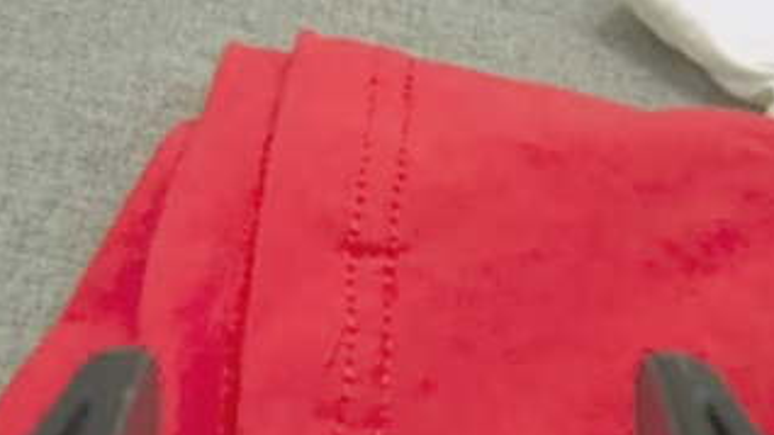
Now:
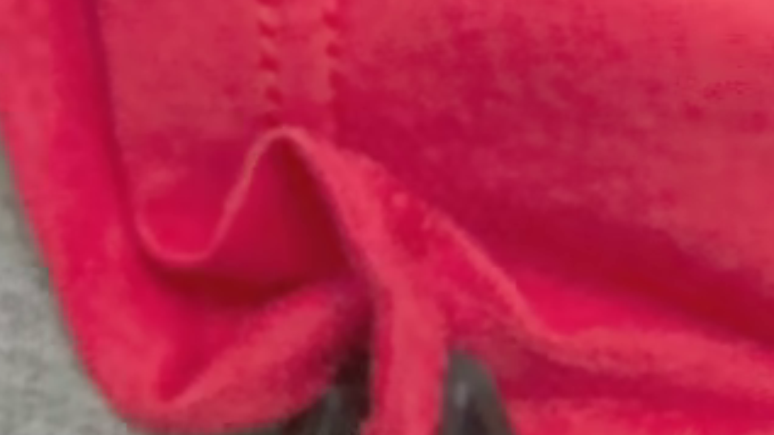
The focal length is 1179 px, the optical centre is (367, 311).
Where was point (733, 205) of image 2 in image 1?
out of view
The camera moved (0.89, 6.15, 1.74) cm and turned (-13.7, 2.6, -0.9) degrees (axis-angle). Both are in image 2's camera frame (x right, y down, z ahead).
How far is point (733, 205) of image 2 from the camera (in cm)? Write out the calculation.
Same point in image 1: out of view, so can't triangulate
Estimated depth ≈ 10.4 cm
